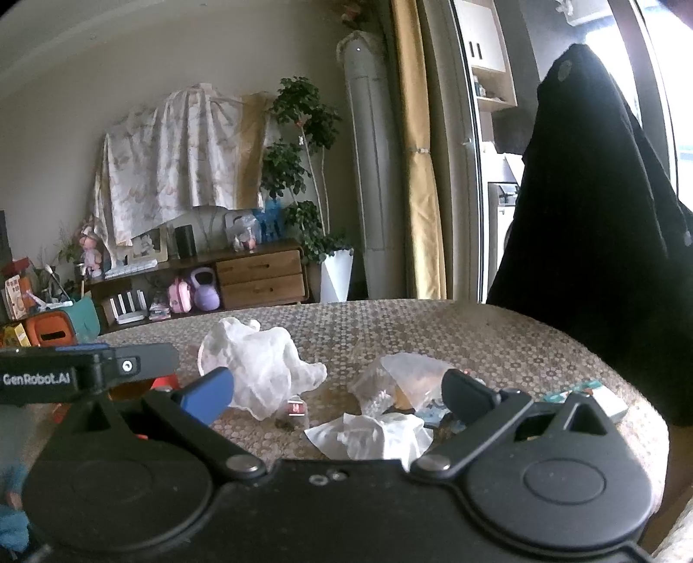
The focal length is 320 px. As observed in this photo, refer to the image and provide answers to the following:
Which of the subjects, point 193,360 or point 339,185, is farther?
point 339,185

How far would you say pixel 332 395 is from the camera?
0.47m

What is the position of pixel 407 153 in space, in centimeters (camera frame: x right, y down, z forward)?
(36.1, -76.1, 158.1)

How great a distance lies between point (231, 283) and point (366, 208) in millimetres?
902

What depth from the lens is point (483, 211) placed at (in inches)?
62.05

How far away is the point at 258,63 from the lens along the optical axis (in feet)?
5.48

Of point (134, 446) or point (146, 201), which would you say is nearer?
point (134, 446)

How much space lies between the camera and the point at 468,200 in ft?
5.17

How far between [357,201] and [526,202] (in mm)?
1289

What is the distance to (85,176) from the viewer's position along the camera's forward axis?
1.62 meters

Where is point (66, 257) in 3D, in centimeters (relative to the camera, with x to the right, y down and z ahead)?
(-197.1, -27.6, 167.9)

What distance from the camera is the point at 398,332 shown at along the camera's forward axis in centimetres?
64.7

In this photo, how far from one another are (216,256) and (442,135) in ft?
4.85

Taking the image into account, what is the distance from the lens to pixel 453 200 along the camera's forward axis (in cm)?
159.9

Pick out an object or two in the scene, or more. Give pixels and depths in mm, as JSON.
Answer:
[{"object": "boxed pack", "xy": [607, 401], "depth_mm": 310}]

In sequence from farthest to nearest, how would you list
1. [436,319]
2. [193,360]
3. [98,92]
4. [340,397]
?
1. [98,92]
2. [436,319]
3. [193,360]
4. [340,397]

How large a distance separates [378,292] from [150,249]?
5.102ft

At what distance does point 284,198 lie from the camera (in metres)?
1.98
